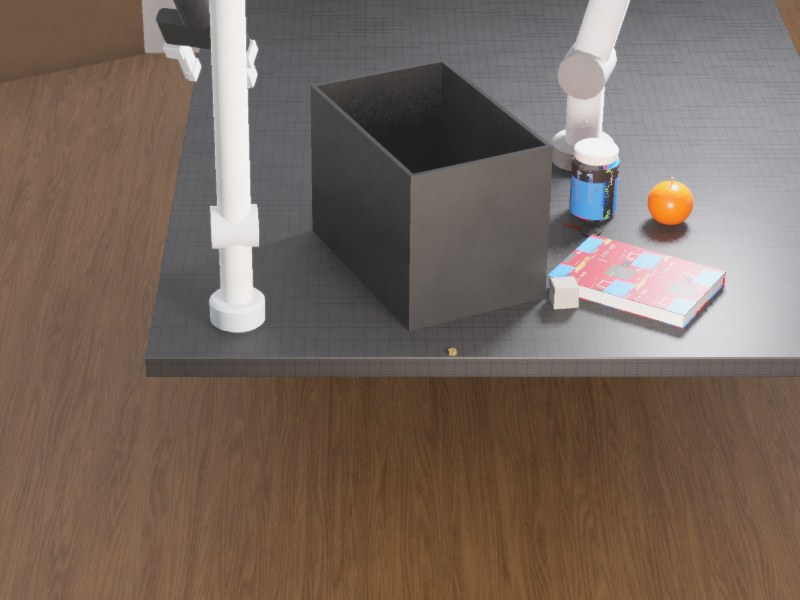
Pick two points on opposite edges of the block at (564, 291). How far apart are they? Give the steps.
Actual size ~ 4.0 cm
Edge pixels: (564, 277), (564, 308)
Apparent size = 308 - 277 = 31 px
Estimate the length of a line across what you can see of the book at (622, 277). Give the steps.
Actual size ~ 20.0 cm
Edge pixels: (563, 261), (708, 301)
Apparent size = sqrt((708 - 563)**2 + (301 - 261)**2) = 150 px
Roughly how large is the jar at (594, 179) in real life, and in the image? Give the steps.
Actual size ~ 11.5 cm
Edge pixels: (591, 221), (597, 138)
Apparent size = sqrt((597 - 591)**2 + (221 - 138)**2) = 83 px
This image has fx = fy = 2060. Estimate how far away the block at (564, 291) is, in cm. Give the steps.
Distance = focal length * actual size / apparent size = 2060 * 4.0 / 31 = 265.8 cm
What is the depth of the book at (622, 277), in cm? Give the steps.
Distance = focal length * actual size / apparent size = 2060 * 20.0 / 150 = 274.7 cm
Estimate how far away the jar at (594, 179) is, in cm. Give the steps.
Distance = focal length * actual size / apparent size = 2060 * 11.5 / 83 = 285.4 cm
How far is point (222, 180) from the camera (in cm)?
252.1
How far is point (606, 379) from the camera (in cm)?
377.2
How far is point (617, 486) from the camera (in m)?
3.480
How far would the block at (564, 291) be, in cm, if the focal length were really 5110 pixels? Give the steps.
Distance = focal length * actual size / apparent size = 5110 * 4.0 / 31 = 659.4 cm
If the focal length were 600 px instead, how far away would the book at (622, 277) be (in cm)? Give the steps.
Distance = focal length * actual size / apparent size = 600 * 20.0 / 150 = 80.0 cm
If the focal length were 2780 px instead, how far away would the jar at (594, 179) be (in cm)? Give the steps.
Distance = focal length * actual size / apparent size = 2780 * 11.5 / 83 = 385.2 cm
